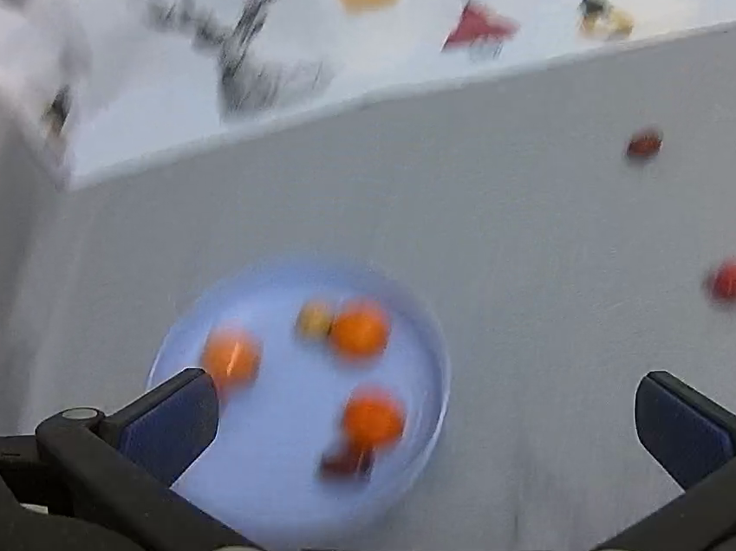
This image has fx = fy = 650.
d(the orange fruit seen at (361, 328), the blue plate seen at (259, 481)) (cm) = 12
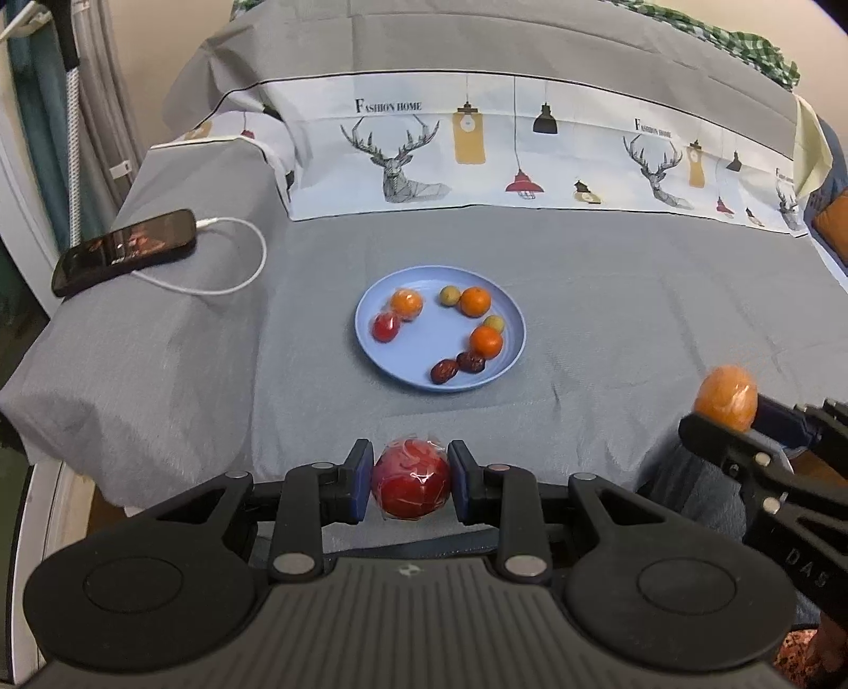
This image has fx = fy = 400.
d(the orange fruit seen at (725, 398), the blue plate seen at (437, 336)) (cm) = 36
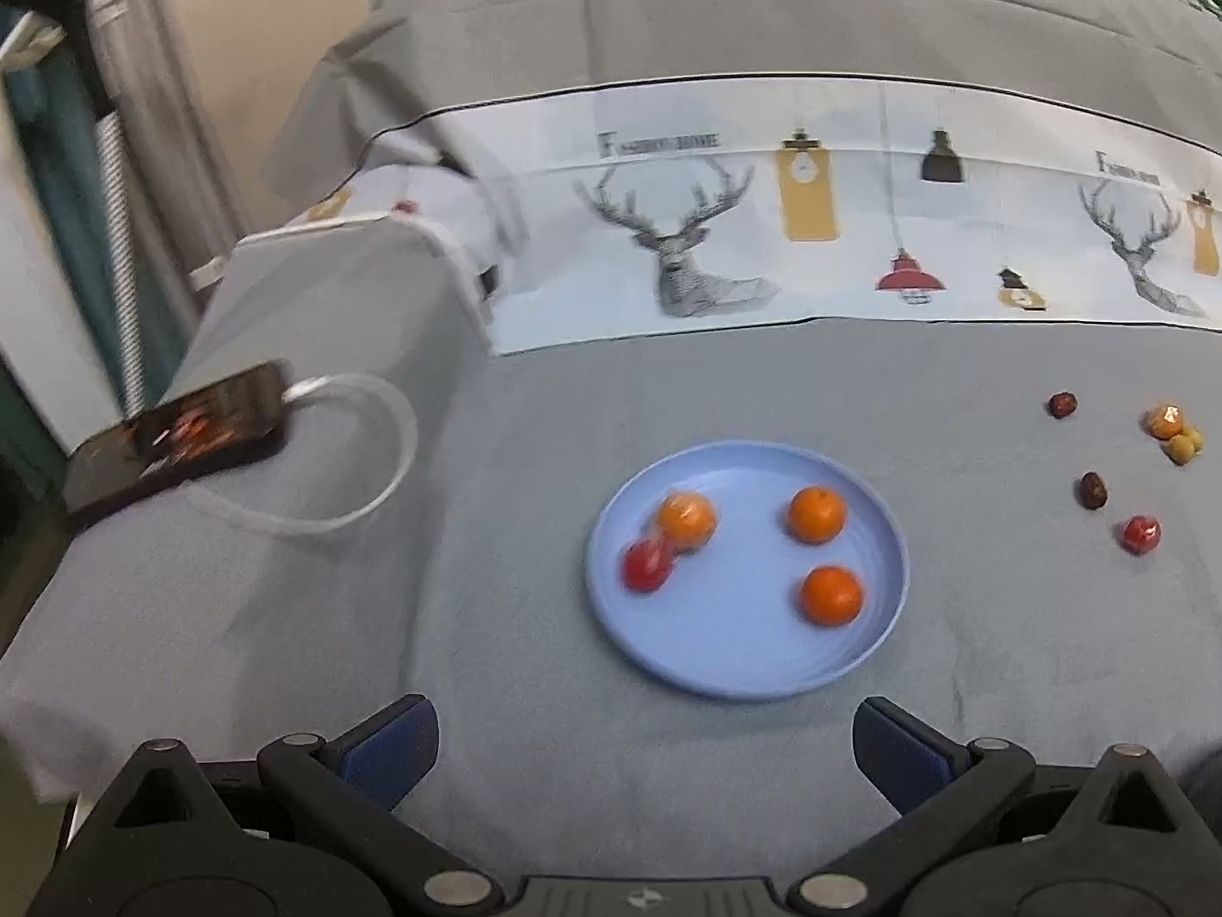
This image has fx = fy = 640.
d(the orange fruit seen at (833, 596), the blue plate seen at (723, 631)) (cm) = 7
